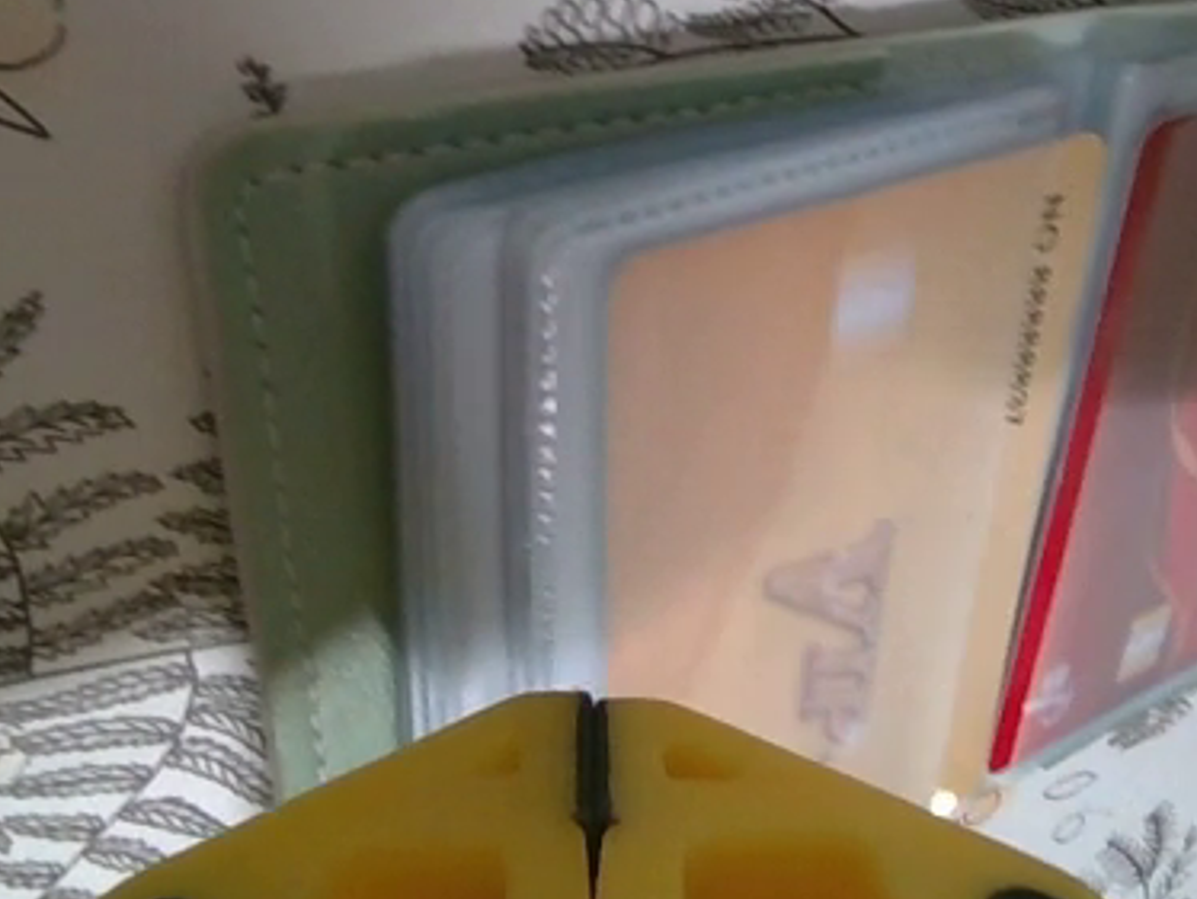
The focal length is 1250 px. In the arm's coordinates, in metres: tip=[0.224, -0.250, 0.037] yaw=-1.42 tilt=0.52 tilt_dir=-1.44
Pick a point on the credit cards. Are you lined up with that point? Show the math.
Credit cards: pixel (846, 459)
Where the gripper would land: (520, 667)
Offset right in the picture ≈ 0.033 m
Offset up in the picture ≈ 0.009 m
Picture right, in the arm's axes = (cos(yaw), sin(yaw)) = (cos(-1.42), sin(-1.42)) = (0.150, -0.989)
Picture up, in the arm's axes = (-sin(yaw), cos(yaw)) = (0.989, 0.150)
Move = offset right × picture right + offset up × picture up = 0.033 × (0.150, -0.989) + 0.009 × (0.989, 0.150) = (0.014, -0.031) m
Goal = tip + move = (0.224, -0.250) + (0.014, -0.031) = (0.238, -0.281) m
Length of the move = √(0.014² + (-0.031)²) = 0.034 m
Lined up (within 0.02 m)? 0.034 ≥ 0.02, so no
